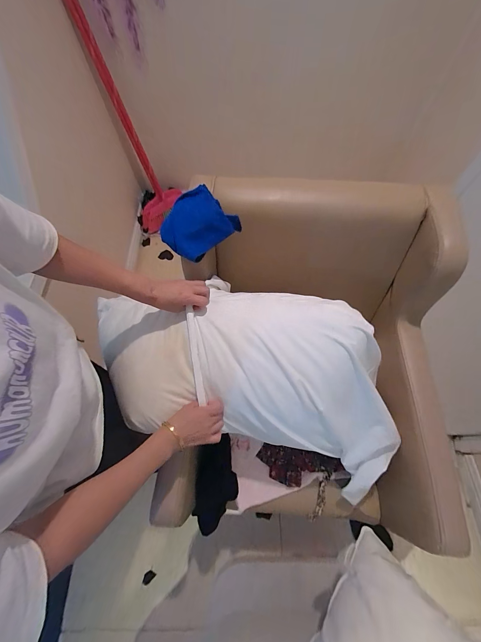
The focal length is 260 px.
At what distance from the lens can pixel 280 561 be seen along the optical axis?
0.952 meters

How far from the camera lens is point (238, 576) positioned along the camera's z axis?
950 mm

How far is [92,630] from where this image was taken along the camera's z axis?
935 millimetres

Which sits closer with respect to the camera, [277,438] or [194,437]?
[194,437]

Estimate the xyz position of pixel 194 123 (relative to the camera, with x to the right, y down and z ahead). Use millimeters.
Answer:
(-228, -976, 1302)

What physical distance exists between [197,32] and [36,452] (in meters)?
1.454

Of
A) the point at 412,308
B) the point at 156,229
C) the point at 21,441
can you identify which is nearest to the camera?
the point at 21,441

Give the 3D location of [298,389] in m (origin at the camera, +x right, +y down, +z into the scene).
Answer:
(0.109, 0.130, 0.500)

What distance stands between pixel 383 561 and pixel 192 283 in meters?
0.693

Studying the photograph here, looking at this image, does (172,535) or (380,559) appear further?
(172,535)

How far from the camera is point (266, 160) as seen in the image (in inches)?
52.92

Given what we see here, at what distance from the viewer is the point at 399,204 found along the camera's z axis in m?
0.587

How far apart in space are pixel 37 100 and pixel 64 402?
144.0cm

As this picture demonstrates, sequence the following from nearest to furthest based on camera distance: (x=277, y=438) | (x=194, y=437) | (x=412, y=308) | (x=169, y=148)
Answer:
1. (x=194, y=437)
2. (x=277, y=438)
3. (x=412, y=308)
4. (x=169, y=148)

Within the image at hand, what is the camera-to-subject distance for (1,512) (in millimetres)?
219

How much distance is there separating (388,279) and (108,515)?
29.49 inches

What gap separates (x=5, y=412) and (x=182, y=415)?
294 mm

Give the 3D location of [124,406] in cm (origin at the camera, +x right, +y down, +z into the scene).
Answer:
(-23.9, 17.6, 54.4)

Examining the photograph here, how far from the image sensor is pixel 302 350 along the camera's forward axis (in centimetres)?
49.8

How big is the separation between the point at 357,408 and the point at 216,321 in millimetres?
341

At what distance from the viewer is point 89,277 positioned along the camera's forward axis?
0.435 meters

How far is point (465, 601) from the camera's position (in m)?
0.970

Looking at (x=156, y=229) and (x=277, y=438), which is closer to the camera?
(x=277, y=438)
